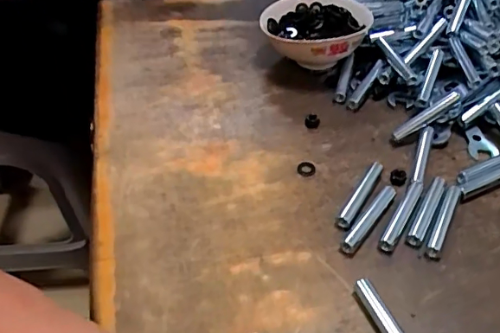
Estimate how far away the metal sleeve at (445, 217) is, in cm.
48.4
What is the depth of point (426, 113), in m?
0.565
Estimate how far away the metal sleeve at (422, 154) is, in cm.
54.3
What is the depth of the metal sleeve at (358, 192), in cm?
49.8
